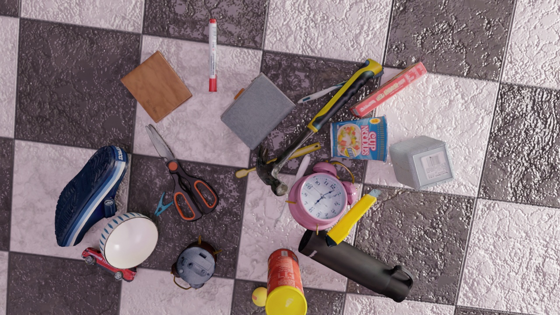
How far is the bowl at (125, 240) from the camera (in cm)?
83.5
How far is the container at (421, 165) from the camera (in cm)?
80.5
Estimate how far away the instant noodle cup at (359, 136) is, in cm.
81.2
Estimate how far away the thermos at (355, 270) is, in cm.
85.0
